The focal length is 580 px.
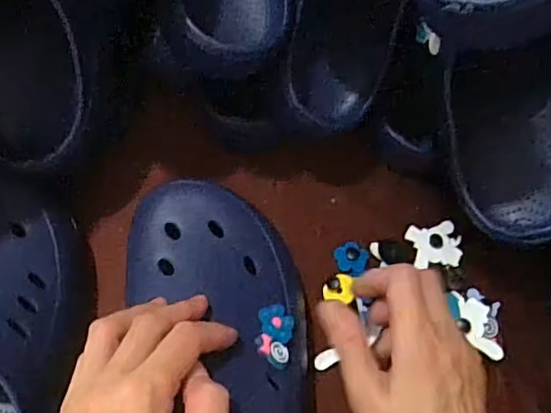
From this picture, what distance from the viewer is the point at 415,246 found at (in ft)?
1.494

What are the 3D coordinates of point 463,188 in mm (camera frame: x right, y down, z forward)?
(130, -12, 411)

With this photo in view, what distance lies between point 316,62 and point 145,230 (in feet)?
0.613

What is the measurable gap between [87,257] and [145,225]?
71mm

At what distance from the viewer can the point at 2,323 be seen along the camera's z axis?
0.336 meters

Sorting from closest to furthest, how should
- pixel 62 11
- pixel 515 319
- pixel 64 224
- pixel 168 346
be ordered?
1. pixel 168 346
2. pixel 62 11
3. pixel 64 224
4. pixel 515 319

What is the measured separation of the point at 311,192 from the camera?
0.480 meters

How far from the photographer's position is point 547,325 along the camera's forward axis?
439 mm

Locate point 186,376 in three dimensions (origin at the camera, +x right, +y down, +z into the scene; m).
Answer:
(-0.044, 0.083, 0.282)

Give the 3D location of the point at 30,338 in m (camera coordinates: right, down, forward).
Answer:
(-0.147, 0.079, 0.341)

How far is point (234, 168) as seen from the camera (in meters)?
0.471

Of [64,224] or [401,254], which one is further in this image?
[401,254]

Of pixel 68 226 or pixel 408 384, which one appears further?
pixel 68 226

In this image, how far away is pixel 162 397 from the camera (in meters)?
0.262

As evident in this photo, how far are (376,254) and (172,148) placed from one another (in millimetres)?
180

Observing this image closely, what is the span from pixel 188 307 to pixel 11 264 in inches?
5.14

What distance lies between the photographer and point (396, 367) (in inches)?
12.77

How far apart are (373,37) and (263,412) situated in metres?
0.276

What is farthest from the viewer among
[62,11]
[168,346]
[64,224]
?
[64,224]

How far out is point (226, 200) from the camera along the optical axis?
0.400 metres

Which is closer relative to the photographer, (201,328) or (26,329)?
(201,328)

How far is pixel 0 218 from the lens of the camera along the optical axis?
1.251 ft
